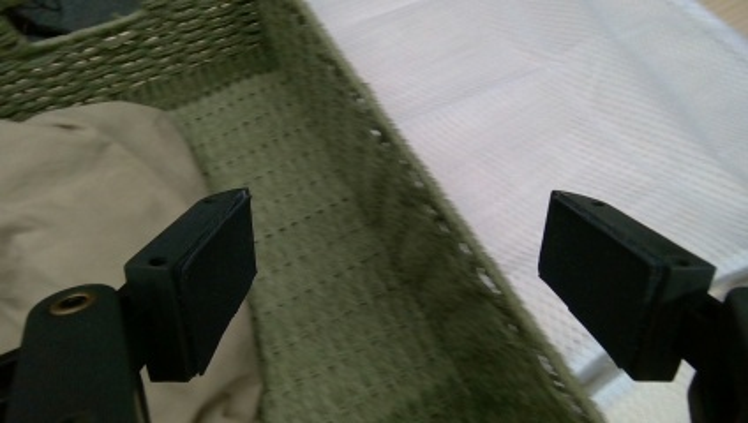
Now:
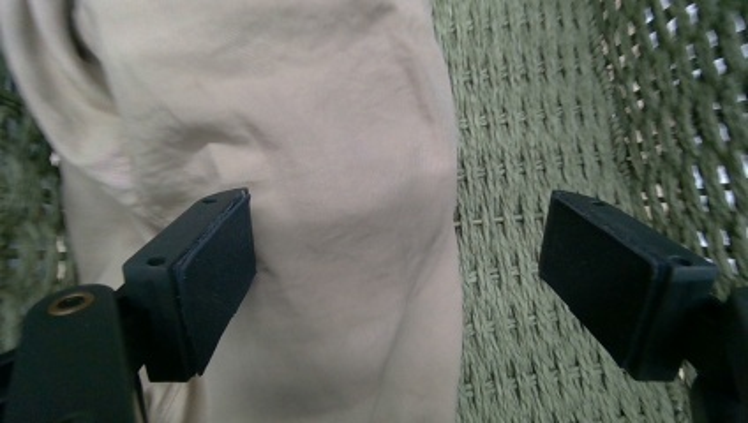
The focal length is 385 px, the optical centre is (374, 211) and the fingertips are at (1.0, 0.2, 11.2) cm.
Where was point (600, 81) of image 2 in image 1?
[312, 131]
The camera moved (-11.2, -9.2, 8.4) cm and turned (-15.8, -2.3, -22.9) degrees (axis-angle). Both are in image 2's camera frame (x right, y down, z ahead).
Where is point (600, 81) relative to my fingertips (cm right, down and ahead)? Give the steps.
In image 1: (312, 131)
Lens distortion: small
Corrected for the turn = (312, 131) rotated by (15.8, 2.3, 22.9) degrees = (384, -4)
Shift in x = 384 - 600 = -216 px
Pixels from centre = 384 - 374 = 10 px
Depth = (focal length * move right - pixels from centre * move ahead) / shift = (385 * (-11.2) - 10 * 8.4) / (-216) = (-4312 - 84) / (-216) = -4396 / (-216) = 20.4 cm
Right of the camera ~ 12.2 cm
Down from the camera ~ -6.9 cm
Offset = (right, down, depth) - fingertips = (12.2, -6.9, 20.4) - (1.0, 0.2, 11.2) = (11.2, -7.1, 9.2) cm
Between the fingers? no
